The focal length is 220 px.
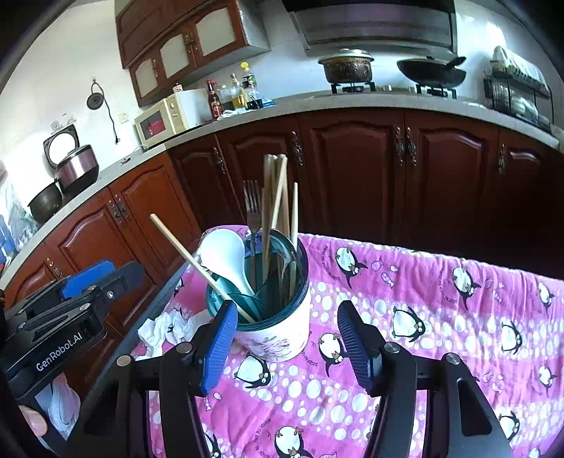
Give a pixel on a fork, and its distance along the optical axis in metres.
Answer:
[251, 204], 0.259 metres

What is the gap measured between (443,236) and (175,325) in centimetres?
101.7

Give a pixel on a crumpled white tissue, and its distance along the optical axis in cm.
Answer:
(166,328), 32.3 cm

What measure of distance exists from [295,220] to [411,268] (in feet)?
0.632

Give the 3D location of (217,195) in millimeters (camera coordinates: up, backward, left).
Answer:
(302, -1133, 369)

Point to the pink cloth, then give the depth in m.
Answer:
(441, 317), 0.245 m

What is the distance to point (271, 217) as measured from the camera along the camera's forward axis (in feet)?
0.794

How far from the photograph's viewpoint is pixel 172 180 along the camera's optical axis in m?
1.110

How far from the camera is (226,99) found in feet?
3.352

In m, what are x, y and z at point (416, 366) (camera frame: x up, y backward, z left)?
(-0.043, -0.061, -0.049)

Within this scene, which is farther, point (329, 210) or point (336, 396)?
point (329, 210)

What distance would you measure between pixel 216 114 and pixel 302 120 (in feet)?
2.186

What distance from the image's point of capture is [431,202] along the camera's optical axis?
71.3cm

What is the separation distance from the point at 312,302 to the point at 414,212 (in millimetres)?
706

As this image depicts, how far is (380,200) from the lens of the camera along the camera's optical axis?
0.813m

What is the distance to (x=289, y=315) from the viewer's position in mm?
199

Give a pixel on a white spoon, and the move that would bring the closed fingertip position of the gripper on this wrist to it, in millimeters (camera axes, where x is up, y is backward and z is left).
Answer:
(226,257), offset (28, -129, 72)

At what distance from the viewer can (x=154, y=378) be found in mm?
64

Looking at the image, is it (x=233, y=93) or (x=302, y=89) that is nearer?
(x=233, y=93)

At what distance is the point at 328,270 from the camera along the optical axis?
1.131ft

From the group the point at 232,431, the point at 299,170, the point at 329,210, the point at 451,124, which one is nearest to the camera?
the point at 232,431
